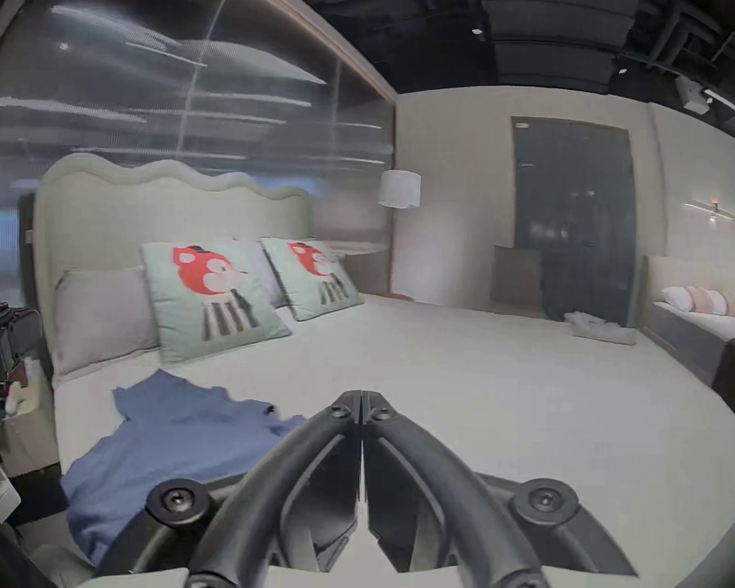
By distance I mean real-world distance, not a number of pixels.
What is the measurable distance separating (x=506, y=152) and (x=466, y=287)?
1.543m

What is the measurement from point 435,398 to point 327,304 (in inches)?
26.71

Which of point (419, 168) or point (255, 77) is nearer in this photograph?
point (255, 77)

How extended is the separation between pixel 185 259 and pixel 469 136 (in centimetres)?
291.9

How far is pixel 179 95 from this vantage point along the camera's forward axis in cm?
77.6

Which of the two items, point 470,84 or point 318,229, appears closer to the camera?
point 318,229

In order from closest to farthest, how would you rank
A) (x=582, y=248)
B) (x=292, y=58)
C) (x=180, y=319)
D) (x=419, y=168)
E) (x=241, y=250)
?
(x=180, y=319) < (x=241, y=250) < (x=292, y=58) < (x=582, y=248) < (x=419, y=168)

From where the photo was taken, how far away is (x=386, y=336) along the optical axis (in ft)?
2.852

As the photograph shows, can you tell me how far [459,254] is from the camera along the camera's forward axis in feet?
8.813

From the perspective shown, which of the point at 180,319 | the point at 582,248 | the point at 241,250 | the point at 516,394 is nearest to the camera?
the point at 516,394

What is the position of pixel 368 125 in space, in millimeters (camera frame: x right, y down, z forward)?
(8, -1691, 2292)

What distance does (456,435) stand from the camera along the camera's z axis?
395 mm

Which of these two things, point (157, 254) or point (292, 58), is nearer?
point (157, 254)

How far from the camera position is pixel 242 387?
0.509m

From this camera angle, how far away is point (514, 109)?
210.8 cm

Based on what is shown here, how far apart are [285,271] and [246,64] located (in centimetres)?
128.9

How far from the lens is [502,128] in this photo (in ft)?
7.301

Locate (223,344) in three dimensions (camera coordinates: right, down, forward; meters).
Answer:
(-0.393, 0.141, 0.645)

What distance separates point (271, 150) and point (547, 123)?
2767mm

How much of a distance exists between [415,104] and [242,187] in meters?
2.573

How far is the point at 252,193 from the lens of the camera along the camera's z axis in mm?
1243

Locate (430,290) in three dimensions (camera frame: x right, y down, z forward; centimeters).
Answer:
(70.4, -3.5, 287.2)

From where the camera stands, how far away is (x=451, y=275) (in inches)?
108.31
